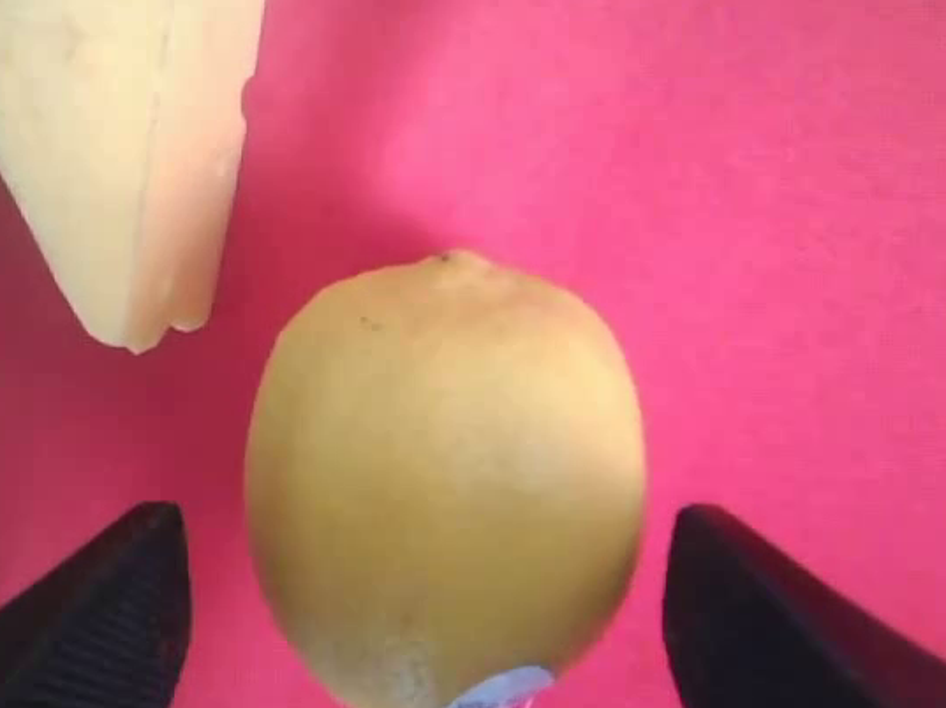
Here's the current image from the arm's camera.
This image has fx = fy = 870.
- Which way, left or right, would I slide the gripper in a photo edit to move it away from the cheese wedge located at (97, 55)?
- right
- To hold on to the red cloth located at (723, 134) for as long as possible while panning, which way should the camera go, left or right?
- right
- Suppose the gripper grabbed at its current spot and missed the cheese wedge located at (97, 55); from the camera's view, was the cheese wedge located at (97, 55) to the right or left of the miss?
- left
